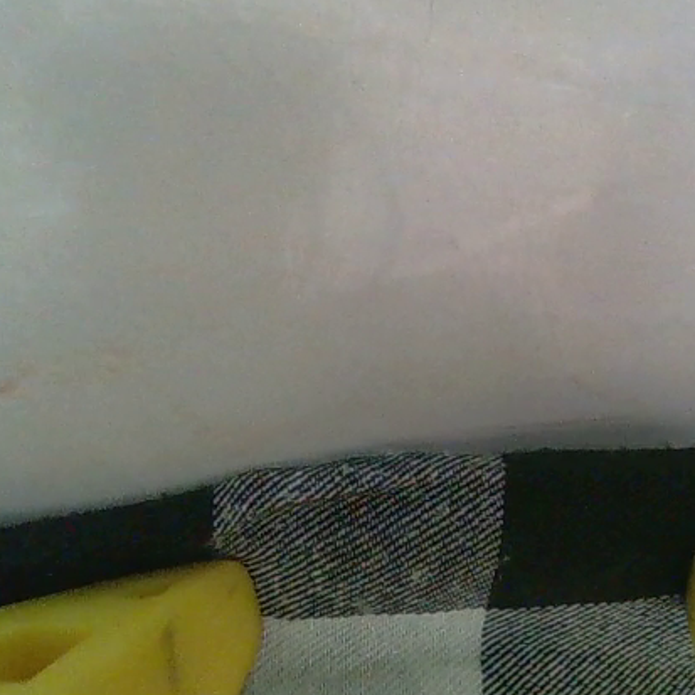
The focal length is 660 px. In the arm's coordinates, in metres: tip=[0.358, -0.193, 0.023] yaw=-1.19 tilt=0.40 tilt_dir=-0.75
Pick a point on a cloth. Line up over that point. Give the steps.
Cloth: pixel (448, 594)
Where the gripper would land: (454, 578)
Error right in the picture ≈ -0.001 m
Error up in the picture ≈ -0.002 m
Picture right, in the arm's axes = (cos(yaw), sin(yaw)) = (cos(-1.19), sin(-1.19)) = (0.372, -0.928)
Picture up, in the arm's axes = (-sin(yaw), cos(yaw)) = (0.928, 0.372)
Move = error right × picture right + error up × picture up = -0.001 × (0.372, -0.928) + (-0.002) × (0.928, 0.372) = (-0.002, 0.000) m
Goal = tip + move = (0.358, -0.193) + (-0.002, 0.000) = (0.356, -0.193) m
Distance to move = √((-0.002)² + 0.000²) = 0.002 m
Lined up before the move (within 0.02 m)? 0.002 < 0.02, so yes
